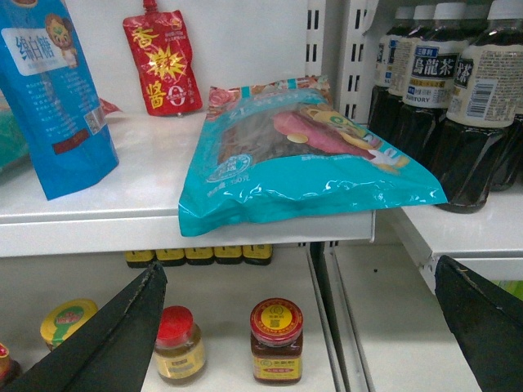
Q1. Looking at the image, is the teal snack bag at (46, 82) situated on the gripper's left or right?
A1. Should be left.

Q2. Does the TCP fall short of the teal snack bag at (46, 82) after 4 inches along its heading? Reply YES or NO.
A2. YES

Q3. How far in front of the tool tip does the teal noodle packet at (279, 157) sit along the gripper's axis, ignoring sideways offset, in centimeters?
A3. Around 18.4 centimeters forward.

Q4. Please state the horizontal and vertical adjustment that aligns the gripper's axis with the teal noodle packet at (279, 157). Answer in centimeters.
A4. The gripper should go 0.1 centimeters right and 3.7 centimeters down.

